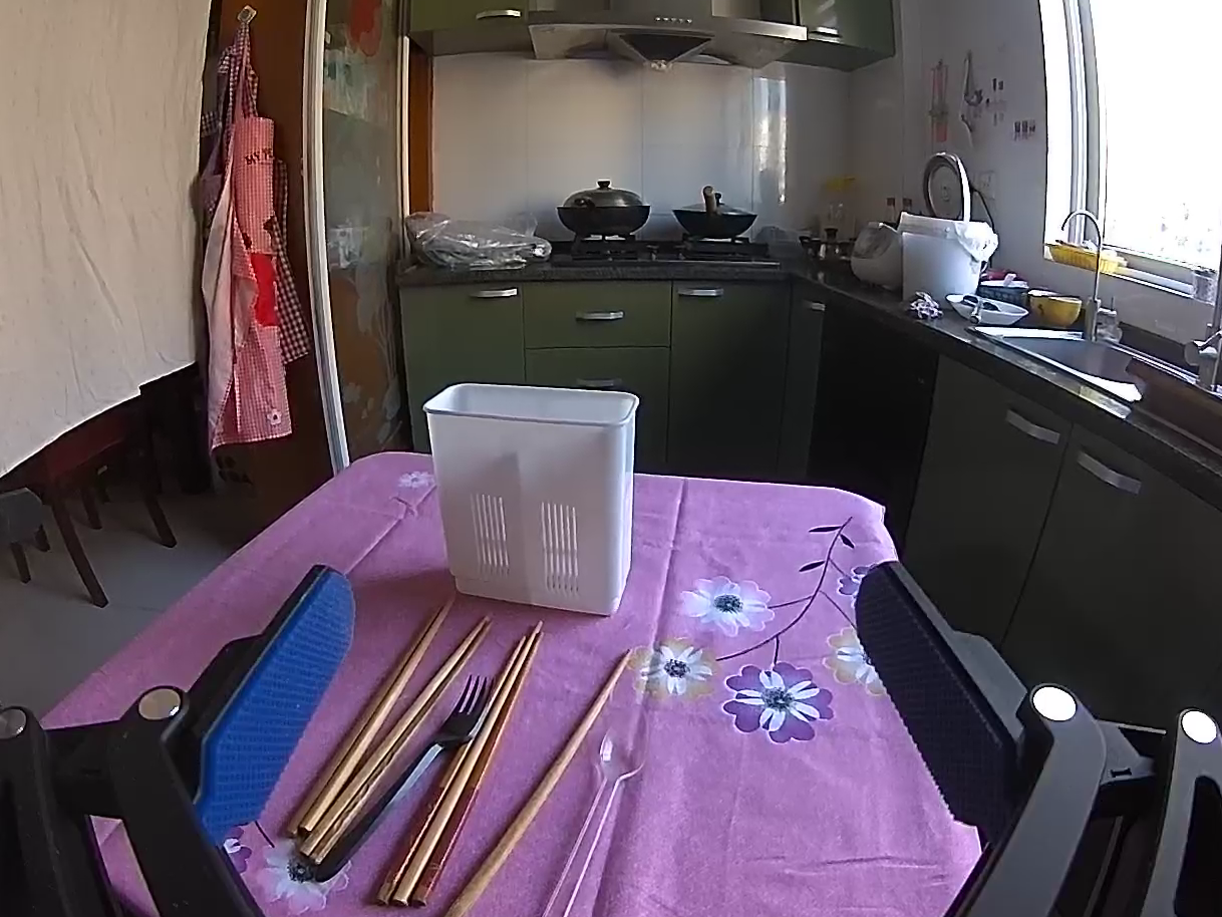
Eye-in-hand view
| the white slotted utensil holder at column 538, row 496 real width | 14.2 centimetres. |
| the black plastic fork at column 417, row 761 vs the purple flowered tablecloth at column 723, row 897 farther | The black plastic fork. |
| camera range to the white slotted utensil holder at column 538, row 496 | 41.8 centimetres. |
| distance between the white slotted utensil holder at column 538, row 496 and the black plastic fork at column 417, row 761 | 19.4 centimetres. |
